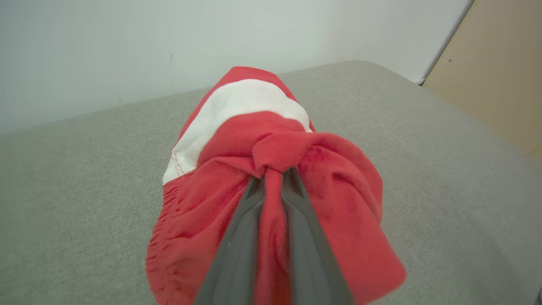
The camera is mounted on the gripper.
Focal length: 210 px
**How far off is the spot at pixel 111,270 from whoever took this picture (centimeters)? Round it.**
14 centimetres

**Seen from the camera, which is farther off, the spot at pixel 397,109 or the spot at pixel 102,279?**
the spot at pixel 397,109

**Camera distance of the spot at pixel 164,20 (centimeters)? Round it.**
37 centimetres

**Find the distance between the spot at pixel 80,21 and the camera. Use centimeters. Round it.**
31 centimetres

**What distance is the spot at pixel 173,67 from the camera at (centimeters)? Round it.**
43 centimetres

